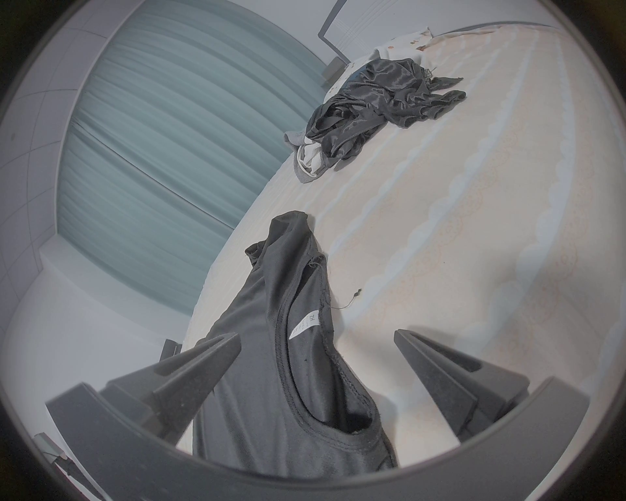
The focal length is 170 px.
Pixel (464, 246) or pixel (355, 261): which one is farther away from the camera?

Farther: pixel (355, 261)

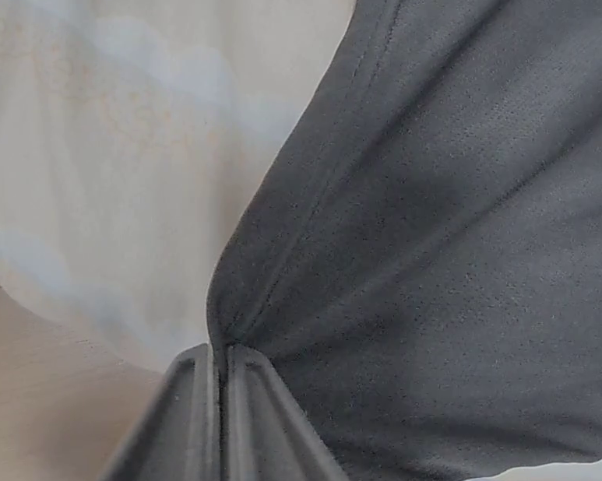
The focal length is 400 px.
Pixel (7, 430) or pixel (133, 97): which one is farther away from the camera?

Farther: pixel (7, 430)

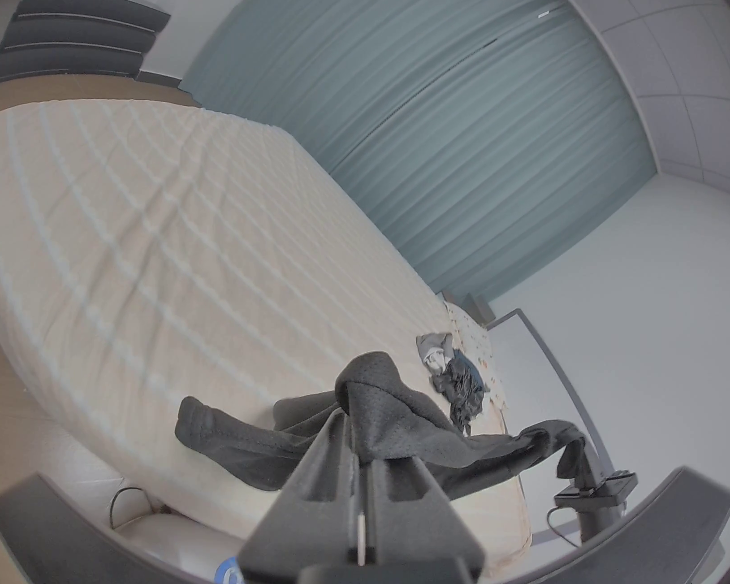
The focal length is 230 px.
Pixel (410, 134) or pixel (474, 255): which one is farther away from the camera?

Farther: pixel (474, 255)

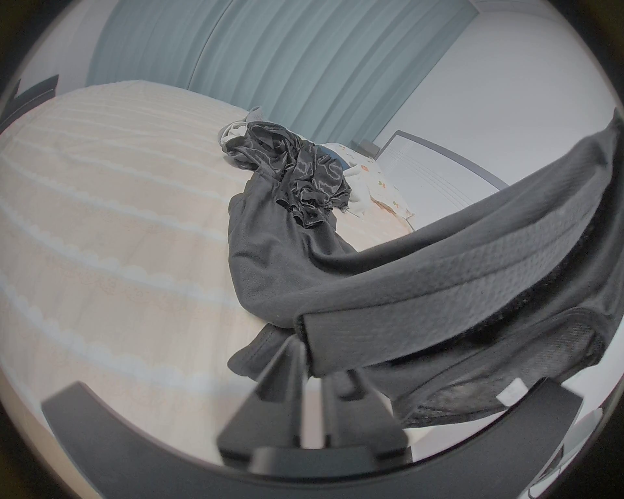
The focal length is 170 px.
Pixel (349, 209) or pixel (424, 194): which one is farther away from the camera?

Farther: pixel (424, 194)

